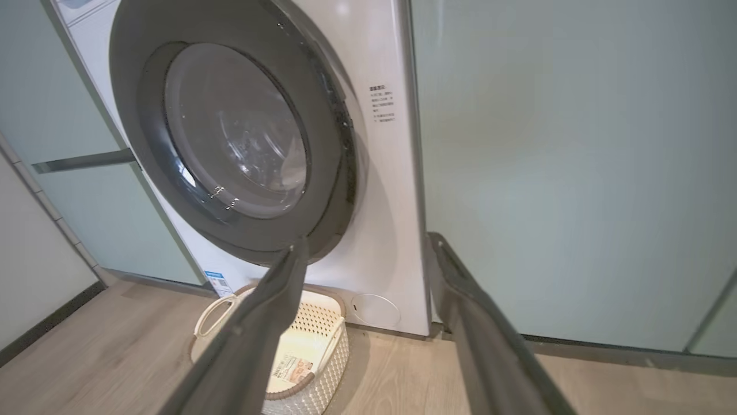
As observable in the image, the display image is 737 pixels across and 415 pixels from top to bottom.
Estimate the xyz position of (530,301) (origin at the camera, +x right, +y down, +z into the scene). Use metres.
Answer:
(0.279, 0.162, 0.474)

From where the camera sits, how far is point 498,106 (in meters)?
0.34

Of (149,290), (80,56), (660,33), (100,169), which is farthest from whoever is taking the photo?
(149,290)

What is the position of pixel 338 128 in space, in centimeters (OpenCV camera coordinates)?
(-3.6, -10.1, 37.0)

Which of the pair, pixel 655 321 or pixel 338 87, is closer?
pixel 338 87

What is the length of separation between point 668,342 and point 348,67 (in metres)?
0.66

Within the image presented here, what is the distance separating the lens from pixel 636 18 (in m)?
0.26

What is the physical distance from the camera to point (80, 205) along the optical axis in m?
0.81

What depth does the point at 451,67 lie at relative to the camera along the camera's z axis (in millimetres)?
329

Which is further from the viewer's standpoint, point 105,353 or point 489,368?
point 105,353

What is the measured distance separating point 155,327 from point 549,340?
1.04 m

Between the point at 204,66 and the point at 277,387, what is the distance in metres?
0.62

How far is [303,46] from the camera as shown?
33.3cm

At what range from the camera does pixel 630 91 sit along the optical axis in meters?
0.29

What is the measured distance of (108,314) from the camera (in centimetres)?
94.3

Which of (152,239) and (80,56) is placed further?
(152,239)

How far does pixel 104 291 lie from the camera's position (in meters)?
1.08

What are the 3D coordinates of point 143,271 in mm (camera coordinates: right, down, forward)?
(-721, 212, 897)

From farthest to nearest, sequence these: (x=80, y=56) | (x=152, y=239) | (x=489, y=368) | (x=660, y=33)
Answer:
(x=152, y=239)
(x=80, y=56)
(x=660, y=33)
(x=489, y=368)

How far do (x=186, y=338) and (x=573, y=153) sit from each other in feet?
3.19

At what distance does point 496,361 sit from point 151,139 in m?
0.67

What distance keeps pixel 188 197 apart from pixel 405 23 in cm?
52.3

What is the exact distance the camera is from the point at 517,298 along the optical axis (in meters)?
0.48
